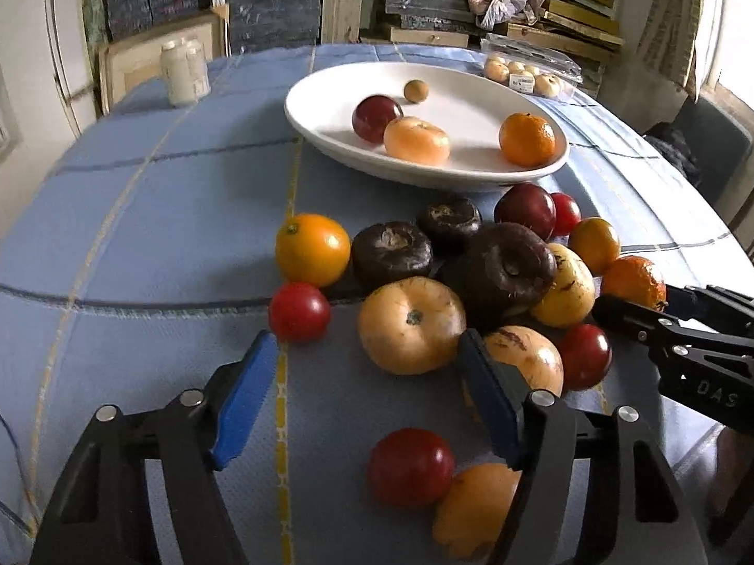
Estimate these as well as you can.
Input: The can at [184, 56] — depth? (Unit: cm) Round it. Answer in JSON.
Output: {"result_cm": 31}
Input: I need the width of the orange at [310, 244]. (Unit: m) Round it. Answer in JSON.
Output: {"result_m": 0.04}
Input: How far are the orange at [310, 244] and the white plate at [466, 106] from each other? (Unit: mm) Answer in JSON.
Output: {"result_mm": 290}
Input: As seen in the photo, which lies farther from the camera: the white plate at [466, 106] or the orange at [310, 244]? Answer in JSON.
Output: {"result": "white plate"}
